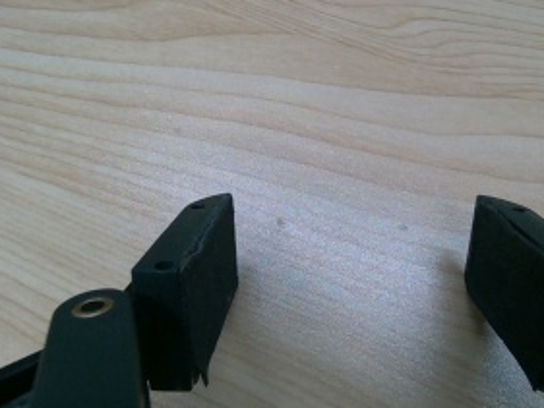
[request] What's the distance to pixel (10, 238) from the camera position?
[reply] 12.0 cm.
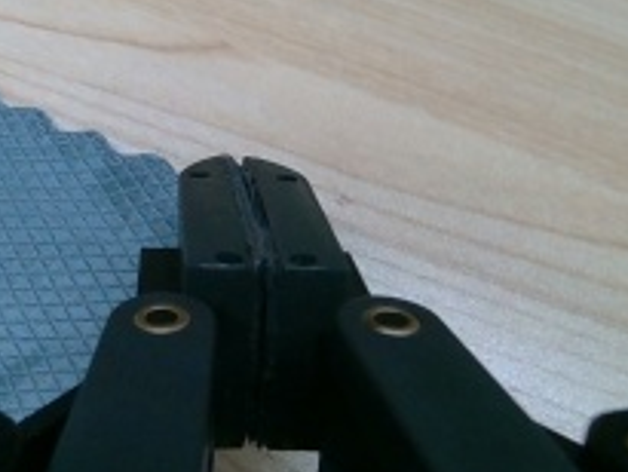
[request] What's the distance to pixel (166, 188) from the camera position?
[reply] 10.3 cm.
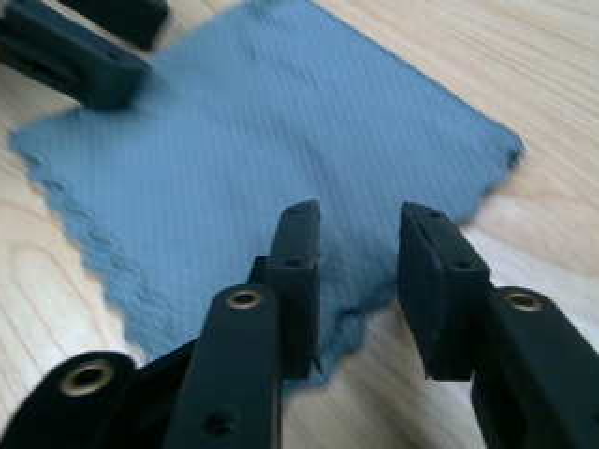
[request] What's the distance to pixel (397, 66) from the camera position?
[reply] 14.7 cm.
